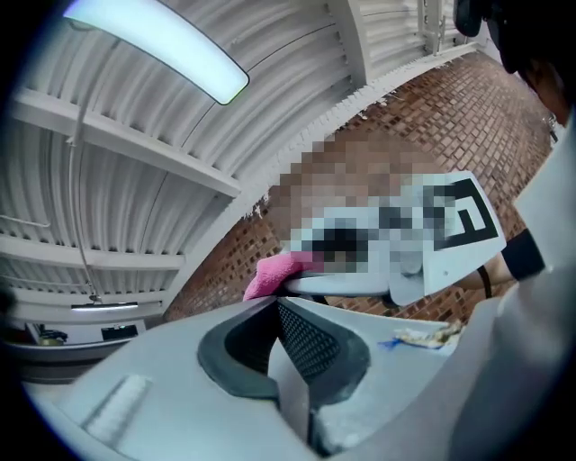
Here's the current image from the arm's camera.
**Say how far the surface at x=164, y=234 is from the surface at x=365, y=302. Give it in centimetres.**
about 199.9 cm

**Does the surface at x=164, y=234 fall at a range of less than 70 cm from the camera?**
no

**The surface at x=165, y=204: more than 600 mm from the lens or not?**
yes

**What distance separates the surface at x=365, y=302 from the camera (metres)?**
about 0.647 m

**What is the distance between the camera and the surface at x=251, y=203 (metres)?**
about 1.115 m

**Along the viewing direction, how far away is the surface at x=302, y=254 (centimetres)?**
about 13.2 cm

